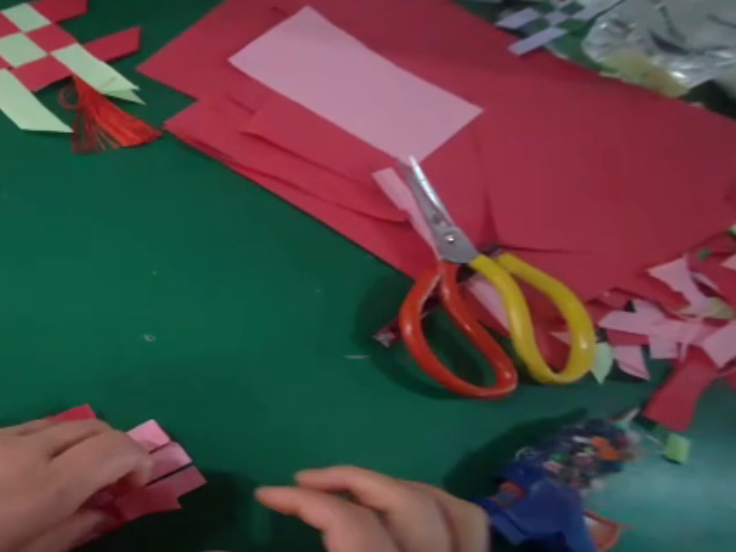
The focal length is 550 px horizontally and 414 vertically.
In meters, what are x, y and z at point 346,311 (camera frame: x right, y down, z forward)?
(-0.012, 0.027, 0.350)

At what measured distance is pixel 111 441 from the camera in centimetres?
19.6

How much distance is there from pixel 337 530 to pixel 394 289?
0.662 feet

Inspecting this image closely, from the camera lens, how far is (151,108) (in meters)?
0.362

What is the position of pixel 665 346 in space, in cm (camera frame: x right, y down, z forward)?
(16.0, 6.2, 44.3)

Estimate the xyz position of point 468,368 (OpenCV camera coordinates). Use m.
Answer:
(0.052, 0.071, 0.365)

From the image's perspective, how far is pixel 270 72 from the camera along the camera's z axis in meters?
0.415

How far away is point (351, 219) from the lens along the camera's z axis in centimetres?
38.1

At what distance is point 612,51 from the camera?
1.775 feet

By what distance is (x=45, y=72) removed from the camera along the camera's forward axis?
1.102 feet

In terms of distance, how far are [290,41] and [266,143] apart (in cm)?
11.3

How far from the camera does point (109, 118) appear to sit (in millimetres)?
340

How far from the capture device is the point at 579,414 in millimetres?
389

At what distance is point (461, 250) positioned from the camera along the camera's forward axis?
0.388 metres
